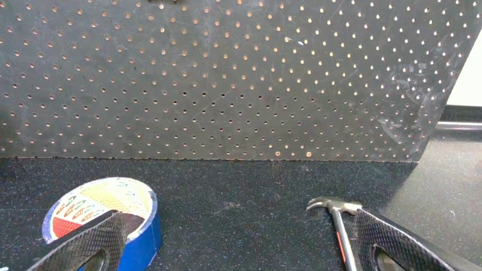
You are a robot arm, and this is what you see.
### Which object has less sideways clearance from the picture's right border, the tape roll at column 124, row 195 or the small hammer at column 337, row 206?
the small hammer

### Should I advise someone starting from the tape roll at column 124, row 195 to search to the left in the image for the small hammer at column 337, row 206?
no

